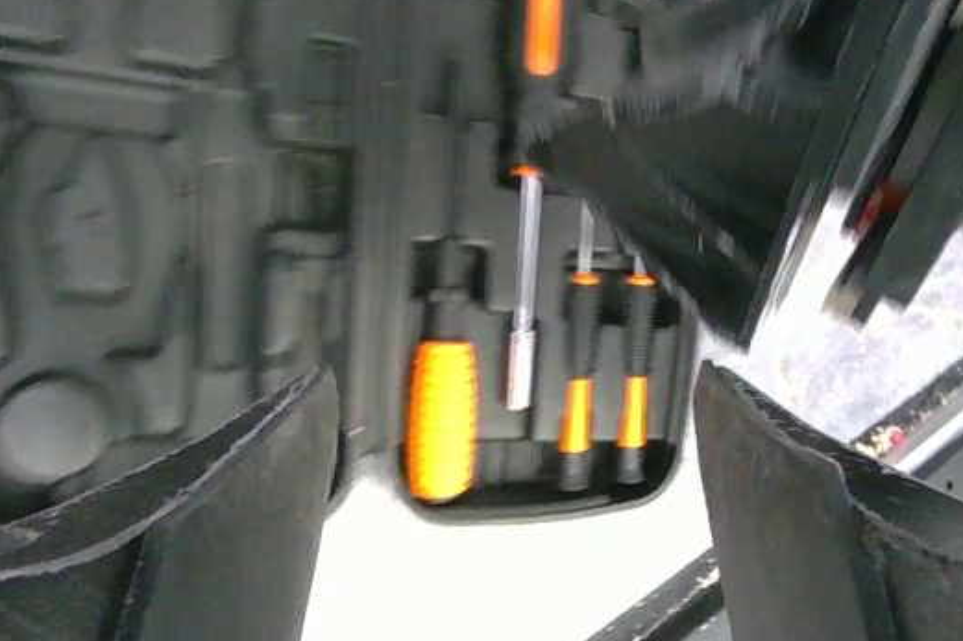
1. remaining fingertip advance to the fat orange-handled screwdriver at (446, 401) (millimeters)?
90 mm
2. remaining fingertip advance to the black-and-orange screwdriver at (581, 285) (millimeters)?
142 mm
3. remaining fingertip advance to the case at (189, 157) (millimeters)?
138 mm
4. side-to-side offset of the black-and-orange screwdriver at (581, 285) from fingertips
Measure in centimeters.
Right by 2.6 cm
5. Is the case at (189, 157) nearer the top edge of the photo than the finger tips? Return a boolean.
True
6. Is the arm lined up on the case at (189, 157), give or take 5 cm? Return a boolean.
False
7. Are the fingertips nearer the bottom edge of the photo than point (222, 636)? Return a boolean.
False
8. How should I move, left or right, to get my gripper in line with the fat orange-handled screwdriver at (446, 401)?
Left
